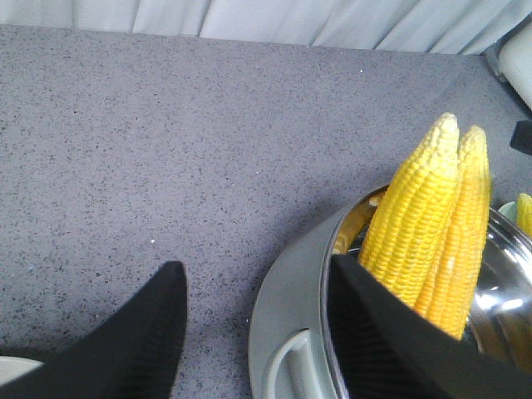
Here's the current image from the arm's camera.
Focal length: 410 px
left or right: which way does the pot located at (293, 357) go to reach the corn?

right

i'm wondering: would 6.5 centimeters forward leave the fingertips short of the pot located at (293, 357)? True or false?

true

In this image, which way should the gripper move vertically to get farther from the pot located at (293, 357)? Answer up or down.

up

